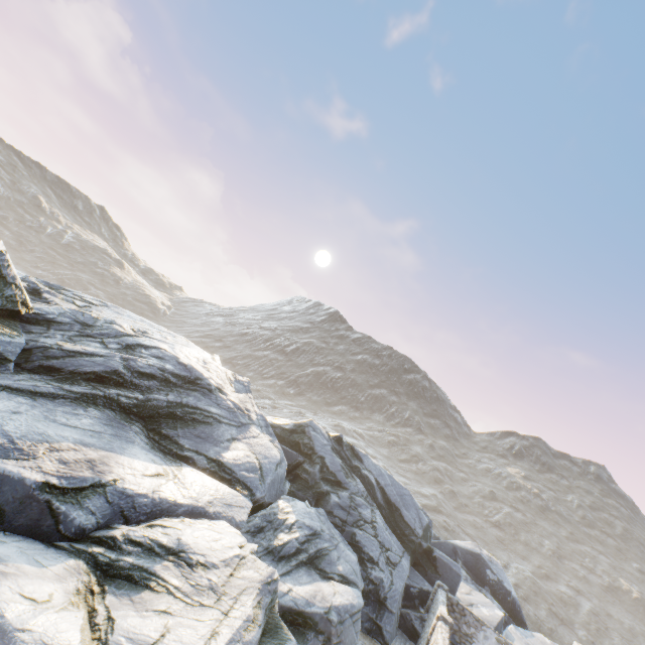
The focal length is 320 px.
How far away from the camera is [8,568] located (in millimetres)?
6137

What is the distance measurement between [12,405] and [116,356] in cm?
441

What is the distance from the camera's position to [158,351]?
16.7 metres

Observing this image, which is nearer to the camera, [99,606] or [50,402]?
[99,606]

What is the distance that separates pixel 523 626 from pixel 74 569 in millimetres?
31797

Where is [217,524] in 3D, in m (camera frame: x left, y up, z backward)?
(3.36, -6.44, -10.28)

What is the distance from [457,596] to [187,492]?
2198cm

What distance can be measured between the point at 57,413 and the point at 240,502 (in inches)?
277

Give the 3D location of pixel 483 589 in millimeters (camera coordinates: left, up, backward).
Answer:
(-12360, -20496, -24797)

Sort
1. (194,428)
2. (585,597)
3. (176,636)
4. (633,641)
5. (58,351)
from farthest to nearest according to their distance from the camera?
(585,597)
(633,641)
(194,428)
(58,351)
(176,636)

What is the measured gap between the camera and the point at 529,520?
65.3 m

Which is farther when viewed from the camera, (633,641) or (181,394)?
(633,641)

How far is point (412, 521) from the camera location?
23094 mm

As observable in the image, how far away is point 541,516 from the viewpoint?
70.0 m

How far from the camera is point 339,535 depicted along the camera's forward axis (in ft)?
54.6

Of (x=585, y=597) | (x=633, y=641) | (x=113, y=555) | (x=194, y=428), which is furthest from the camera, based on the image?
(x=585, y=597)

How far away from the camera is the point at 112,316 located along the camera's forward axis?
59.0 ft

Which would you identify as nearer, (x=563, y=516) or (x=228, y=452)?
(x=228, y=452)

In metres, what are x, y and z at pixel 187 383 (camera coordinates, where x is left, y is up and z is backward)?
(6.85, -3.10, -16.42)

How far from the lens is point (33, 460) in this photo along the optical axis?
820 centimetres

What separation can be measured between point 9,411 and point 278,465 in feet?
37.0

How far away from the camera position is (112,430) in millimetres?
11602

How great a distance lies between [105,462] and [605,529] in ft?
364
